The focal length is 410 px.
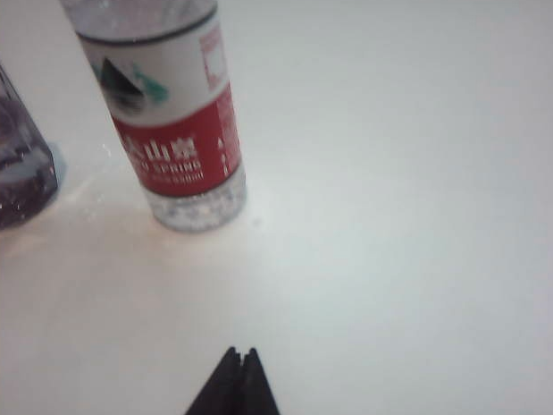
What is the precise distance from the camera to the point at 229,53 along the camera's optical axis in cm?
40.0

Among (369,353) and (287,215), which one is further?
(287,215)

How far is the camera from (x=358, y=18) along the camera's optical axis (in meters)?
0.44

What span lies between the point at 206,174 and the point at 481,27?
0.35 metres

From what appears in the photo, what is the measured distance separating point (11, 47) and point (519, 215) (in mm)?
492

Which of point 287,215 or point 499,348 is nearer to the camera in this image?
point 499,348

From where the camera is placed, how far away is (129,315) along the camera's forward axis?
218mm

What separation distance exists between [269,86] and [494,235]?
21.7 cm

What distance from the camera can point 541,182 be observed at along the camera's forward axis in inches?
10.57

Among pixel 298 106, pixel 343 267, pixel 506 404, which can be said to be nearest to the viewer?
pixel 506 404

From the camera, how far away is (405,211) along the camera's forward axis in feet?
0.84

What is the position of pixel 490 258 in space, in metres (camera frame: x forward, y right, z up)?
(0.231, 0.122, -0.029)

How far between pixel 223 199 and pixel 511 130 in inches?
8.79

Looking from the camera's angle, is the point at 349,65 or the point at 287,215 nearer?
the point at 287,215

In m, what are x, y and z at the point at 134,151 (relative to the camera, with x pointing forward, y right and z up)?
(0.205, -0.071, 0.028)

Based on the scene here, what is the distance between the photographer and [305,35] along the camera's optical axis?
1.369 feet

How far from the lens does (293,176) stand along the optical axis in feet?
0.92

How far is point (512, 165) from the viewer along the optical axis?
0.915 ft

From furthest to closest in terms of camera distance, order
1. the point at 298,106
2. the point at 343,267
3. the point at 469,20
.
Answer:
the point at 469,20 > the point at 298,106 > the point at 343,267

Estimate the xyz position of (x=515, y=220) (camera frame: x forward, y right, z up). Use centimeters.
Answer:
(24.8, 14.6, -0.8)

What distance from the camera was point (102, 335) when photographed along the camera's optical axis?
0.692 ft

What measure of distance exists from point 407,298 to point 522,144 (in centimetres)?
16.2

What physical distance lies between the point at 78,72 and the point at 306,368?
0.34 meters
